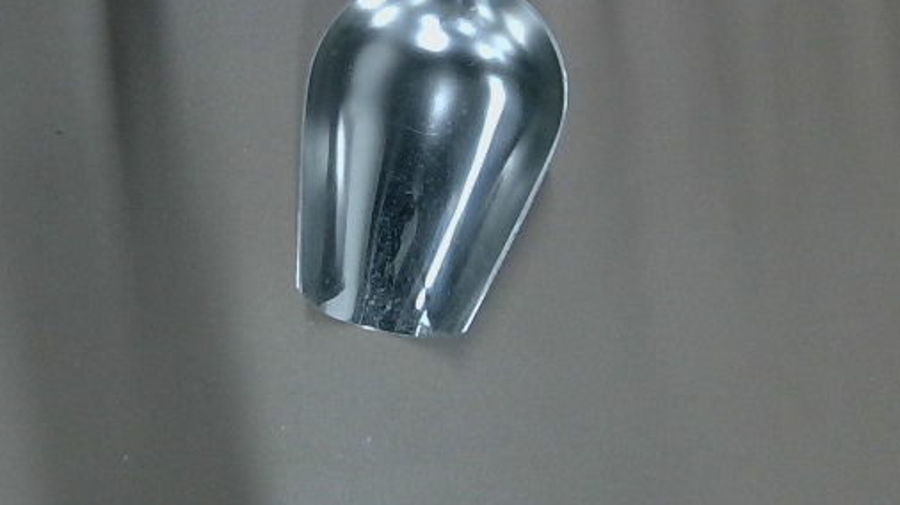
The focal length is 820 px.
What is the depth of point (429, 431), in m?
0.34
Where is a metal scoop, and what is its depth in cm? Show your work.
Pixel: (436, 86)
Edges: (335, 21), (556, 47)
Size in the image = sqrt((556 - 335)^2 + (47 - 21)^2) = 223 px
Actual size ≈ 8.2 cm
Depth = focal length * actual size / size in the image = 820 * 8.2 / 223 = 30.2 cm
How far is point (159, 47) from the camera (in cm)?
34.6
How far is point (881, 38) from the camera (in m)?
0.35
